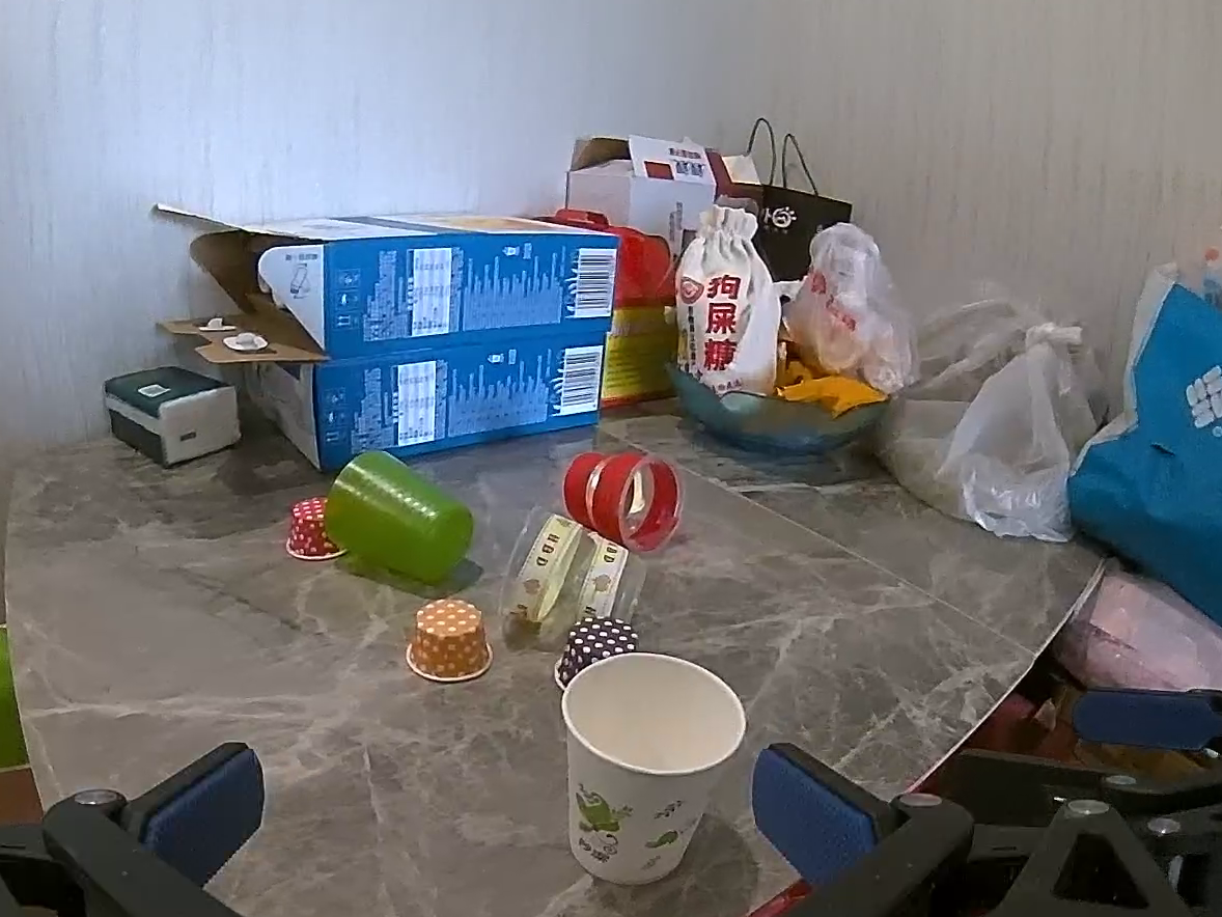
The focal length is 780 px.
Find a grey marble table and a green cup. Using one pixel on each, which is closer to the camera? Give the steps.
Grey marble table: at (258, 668), depth: about 43.3 cm
Green cup: at (396, 513), depth: about 49.8 cm
Compare the depths: 43.3 < 49.8
Closer: grey marble table
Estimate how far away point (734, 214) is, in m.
0.694
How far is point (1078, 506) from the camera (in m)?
0.601
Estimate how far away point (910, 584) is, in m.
0.543
